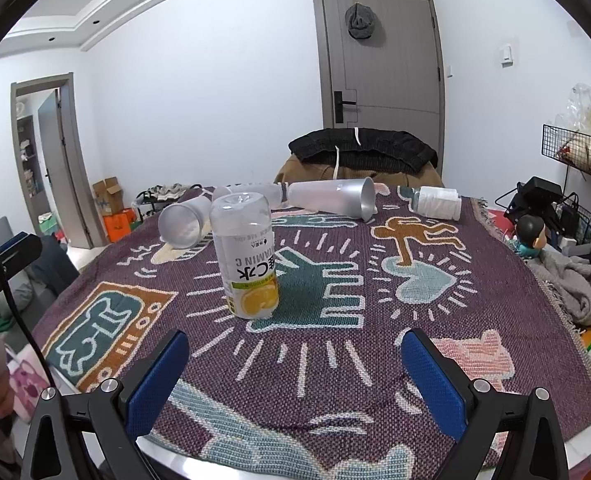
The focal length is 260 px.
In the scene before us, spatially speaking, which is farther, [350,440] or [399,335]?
[399,335]

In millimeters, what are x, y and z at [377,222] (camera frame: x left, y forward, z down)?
(-161, 481, -36)

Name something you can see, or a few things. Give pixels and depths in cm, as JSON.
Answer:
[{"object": "yellow lemon label", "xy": [248, 255], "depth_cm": 23.8}, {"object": "tall frosted tumbler", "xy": [334, 197], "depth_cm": 49.6}, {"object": "patterned cloth", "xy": [373, 313], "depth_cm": 26.7}, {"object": "frosted cup", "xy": [182, 225], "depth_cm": 42.7}, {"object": "white label", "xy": [435, 202], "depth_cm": 45.7}]

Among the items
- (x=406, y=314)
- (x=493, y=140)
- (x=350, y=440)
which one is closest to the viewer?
(x=350, y=440)

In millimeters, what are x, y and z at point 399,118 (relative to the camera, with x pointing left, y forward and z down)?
(-725, 1534, -863)

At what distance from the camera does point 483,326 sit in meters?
0.215

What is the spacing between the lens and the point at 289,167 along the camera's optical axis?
0.819m

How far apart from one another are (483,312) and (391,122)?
1.670 m

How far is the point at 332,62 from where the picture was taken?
4.691 ft

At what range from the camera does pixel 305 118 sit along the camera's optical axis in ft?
5.491

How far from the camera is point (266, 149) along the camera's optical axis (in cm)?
182.4

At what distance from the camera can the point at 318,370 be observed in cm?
20.7

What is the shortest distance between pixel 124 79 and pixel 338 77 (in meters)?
1.929

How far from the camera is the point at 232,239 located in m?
0.231

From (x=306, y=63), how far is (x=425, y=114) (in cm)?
89.8

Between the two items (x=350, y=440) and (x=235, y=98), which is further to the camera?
(x=235, y=98)

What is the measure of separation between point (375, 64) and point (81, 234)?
3414 millimetres

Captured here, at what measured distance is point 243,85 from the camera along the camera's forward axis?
1.609m
